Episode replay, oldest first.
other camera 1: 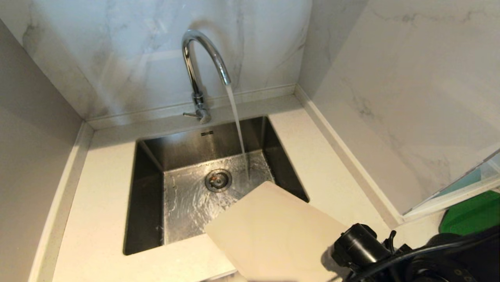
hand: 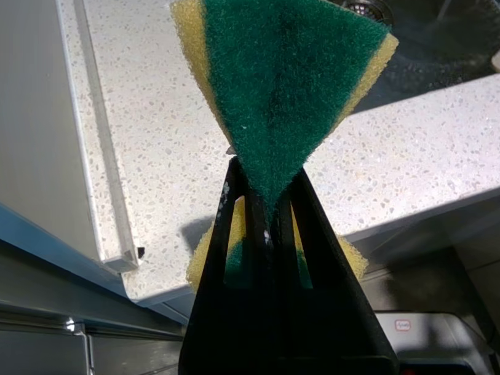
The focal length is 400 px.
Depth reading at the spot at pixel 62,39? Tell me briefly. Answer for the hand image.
Close to 0.323 metres.
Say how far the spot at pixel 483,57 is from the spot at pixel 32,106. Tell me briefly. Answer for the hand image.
Somewhere around 0.666 metres.
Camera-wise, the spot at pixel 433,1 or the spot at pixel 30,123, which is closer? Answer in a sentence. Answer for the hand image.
The spot at pixel 30,123 is the nearer one.
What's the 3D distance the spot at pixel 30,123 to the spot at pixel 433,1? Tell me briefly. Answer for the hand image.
approx 0.700 metres
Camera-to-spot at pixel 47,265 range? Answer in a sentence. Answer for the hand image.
I'd estimate 0.254 metres.
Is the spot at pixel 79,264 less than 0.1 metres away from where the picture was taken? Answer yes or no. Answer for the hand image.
No.
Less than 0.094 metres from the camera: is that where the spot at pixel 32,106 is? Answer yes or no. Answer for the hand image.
No.
